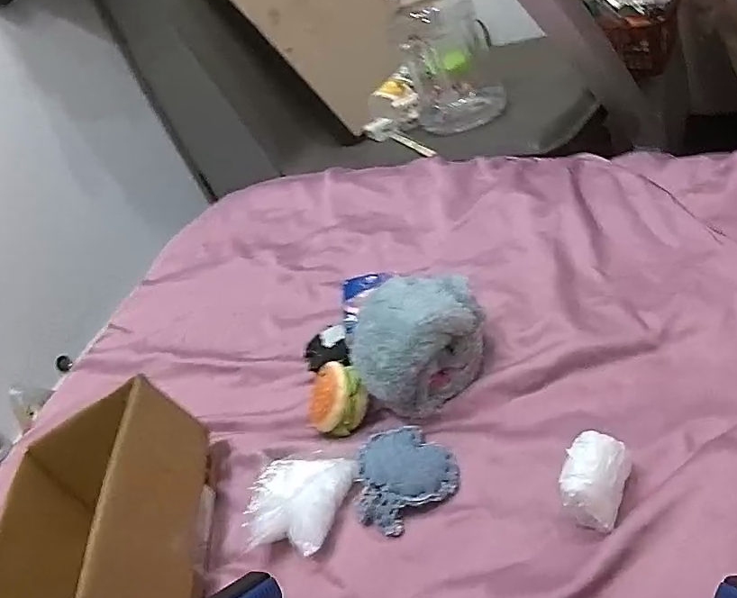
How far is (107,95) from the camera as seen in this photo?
1.674 meters

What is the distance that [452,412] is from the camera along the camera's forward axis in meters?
0.421

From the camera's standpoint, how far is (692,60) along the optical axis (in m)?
0.890

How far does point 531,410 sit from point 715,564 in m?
0.158

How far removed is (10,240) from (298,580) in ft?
4.782

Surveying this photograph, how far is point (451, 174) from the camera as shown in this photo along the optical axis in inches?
25.52

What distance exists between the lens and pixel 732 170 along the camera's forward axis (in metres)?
0.474

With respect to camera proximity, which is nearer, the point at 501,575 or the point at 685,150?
the point at 501,575

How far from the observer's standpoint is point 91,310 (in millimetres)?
1693

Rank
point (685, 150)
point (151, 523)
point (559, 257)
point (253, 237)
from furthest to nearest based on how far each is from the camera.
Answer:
point (685, 150) → point (253, 237) → point (559, 257) → point (151, 523)

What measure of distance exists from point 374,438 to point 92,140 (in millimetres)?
1541

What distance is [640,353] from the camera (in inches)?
15.69

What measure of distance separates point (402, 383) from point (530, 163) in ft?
0.998

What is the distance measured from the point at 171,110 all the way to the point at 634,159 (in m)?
1.506

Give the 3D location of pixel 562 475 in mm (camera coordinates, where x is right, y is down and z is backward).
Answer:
(99, 90, -328)

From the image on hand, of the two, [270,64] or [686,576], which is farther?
[270,64]

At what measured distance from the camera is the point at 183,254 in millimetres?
834

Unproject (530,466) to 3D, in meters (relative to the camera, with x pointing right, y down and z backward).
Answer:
(0.092, 0.095, -0.368)

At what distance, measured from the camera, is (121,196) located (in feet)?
5.718

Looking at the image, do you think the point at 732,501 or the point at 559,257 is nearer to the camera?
the point at 732,501

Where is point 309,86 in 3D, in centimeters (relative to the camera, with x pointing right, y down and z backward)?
(-9.2, -30.6, -94.0)

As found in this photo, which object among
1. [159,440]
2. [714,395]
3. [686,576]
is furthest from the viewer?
[159,440]

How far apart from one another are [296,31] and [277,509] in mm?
783
